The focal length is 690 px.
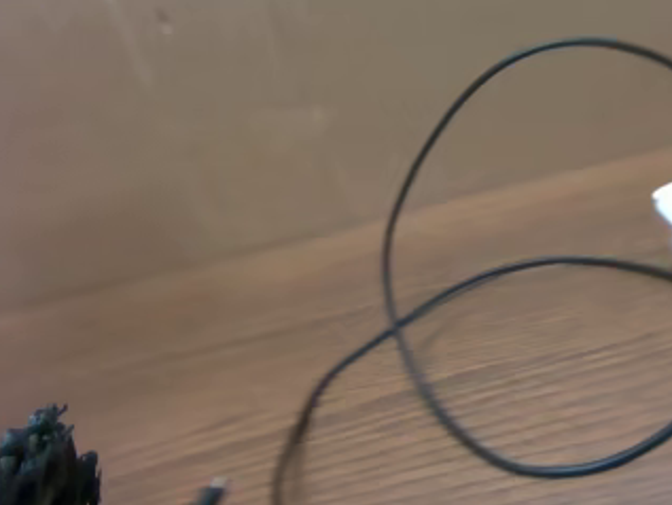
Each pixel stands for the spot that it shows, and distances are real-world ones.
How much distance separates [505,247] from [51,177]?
1.502 ft

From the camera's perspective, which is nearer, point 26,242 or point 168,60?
point 168,60

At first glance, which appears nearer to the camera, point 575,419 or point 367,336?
point 575,419

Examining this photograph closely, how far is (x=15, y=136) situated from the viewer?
2.317ft

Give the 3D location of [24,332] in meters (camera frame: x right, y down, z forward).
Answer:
(-0.300, 0.076, 0.730)

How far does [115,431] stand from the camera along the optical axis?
502mm

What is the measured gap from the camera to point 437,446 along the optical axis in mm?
366

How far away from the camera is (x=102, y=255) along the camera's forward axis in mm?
750

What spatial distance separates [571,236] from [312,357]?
20.7 cm

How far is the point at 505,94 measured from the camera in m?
0.58

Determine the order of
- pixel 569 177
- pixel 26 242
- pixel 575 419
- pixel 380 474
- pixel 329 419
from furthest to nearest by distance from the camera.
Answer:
pixel 26 242
pixel 569 177
pixel 329 419
pixel 380 474
pixel 575 419

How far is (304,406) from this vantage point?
44.1cm

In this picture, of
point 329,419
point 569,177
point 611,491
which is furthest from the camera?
point 569,177

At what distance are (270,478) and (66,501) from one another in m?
0.32

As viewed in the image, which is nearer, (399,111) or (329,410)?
(329,410)

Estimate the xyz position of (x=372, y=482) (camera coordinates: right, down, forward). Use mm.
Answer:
(20, 118, 363)

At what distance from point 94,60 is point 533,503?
54.2cm

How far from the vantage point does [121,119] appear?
2.206 ft

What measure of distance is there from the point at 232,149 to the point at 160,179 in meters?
0.08

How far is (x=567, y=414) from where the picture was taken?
34.6 centimetres

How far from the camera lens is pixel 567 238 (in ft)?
1.62

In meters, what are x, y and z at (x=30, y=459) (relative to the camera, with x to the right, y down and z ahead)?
(-0.035, 0.024, 0.088)

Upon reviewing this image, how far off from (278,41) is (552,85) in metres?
0.24
